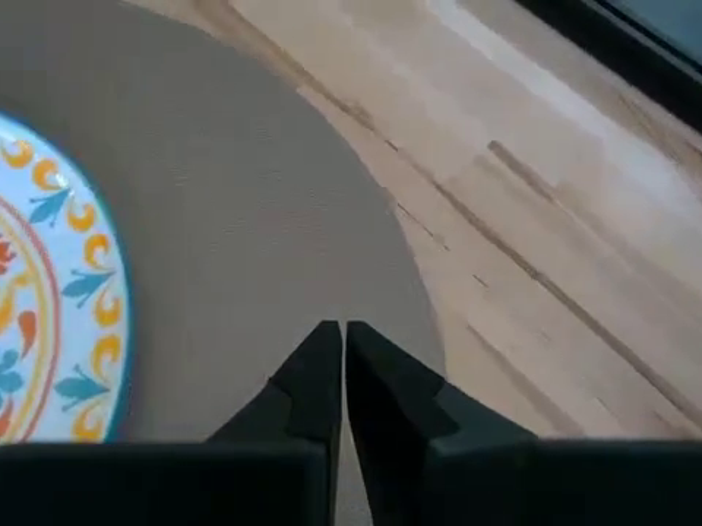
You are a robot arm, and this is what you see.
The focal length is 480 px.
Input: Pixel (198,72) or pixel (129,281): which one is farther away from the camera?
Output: Pixel (198,72).
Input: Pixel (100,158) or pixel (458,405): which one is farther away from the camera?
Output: Pixel (100,158).
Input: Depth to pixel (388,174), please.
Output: 222 mm.
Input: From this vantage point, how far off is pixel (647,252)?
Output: 238 mm.
